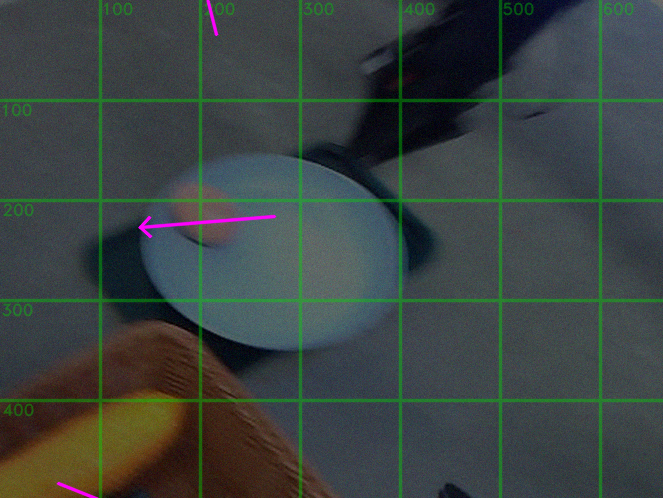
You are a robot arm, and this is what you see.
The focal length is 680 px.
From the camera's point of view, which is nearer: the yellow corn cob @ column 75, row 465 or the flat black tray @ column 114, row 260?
The yellow corn cob
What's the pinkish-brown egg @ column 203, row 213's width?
Roughly 2 in
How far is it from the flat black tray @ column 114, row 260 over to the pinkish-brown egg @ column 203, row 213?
Roughly 3 in
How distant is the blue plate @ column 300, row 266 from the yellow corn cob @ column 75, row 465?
Roughly 10 in
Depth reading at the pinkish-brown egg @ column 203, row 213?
Roughly 22 in
